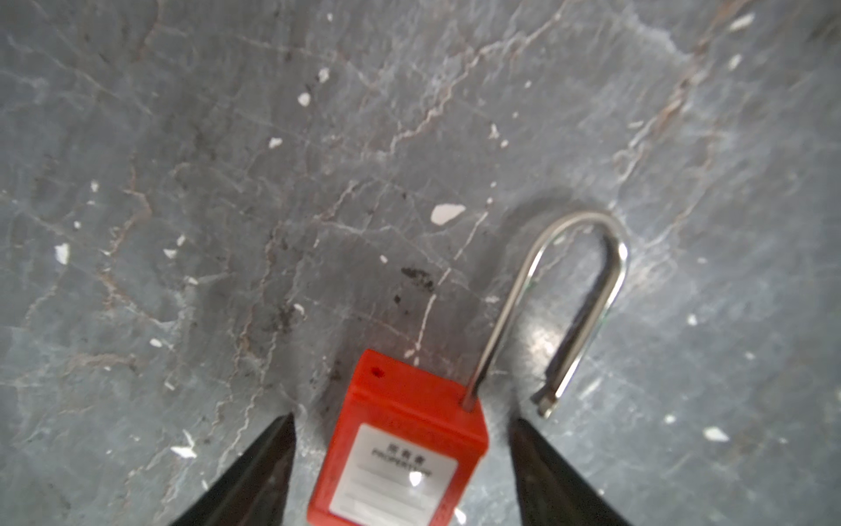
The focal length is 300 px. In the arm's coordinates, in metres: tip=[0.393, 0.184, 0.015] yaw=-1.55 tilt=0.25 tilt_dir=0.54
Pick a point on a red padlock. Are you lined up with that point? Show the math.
Red padlock: pixel (400, 446)
Going straight down, the gripper lands at: (398, 432)
Offset right in the image ≈ 0.002 m
Offset up in the image ≈ 0.010 m, after correcting for the viewing angle (in raw pixels, the point is below the landing spot)
Image right, in the arm's axes = (cos(yaw), sin(yaw)) = (cos(-1.55), sin(-1.55)) = (0.021, -1.000)
Image up, in the arm's axes = (-sin(yaw), cos(yaw)) = (1.000, 0.021)
Move = offset right × image right + offset up × image up = 0.002 × (0.021, -1.000) + 0.010 × (1.000, 0.021) = (0.010, -0.002) m
New position = tip + move = (0.393, 0.184) + (0.010, -0.002) = (0.403, 0.182) m
Length of the move = √(0.010² + (-0.002)²) = 0.010 m
Lined up (within 0.02 m)? 0.010 < 0.02, so yes
